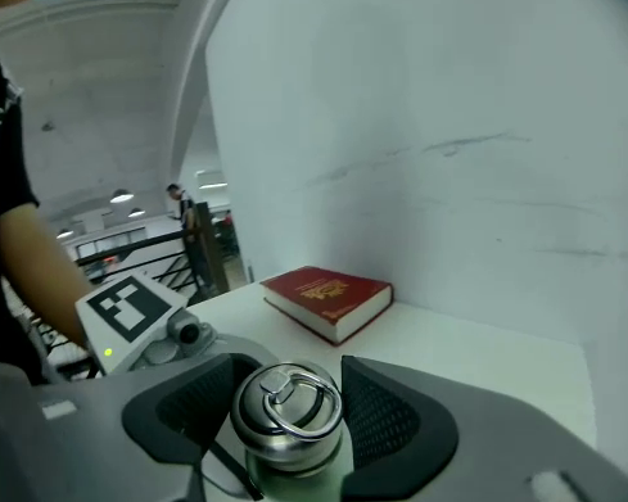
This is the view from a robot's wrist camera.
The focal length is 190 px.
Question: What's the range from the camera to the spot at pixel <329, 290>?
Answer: 15.5 inches

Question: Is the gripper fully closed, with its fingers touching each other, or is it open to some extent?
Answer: Open to some extent.

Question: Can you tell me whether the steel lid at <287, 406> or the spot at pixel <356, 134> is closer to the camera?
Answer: the steel lid at <287, 406>

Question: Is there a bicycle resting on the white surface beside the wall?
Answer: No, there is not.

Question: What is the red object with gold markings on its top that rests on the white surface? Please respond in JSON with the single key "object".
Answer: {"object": "book"}

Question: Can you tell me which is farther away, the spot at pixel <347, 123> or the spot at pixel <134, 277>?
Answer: the spot at pixel <347, 123>

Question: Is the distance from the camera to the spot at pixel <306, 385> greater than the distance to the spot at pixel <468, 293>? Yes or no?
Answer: no

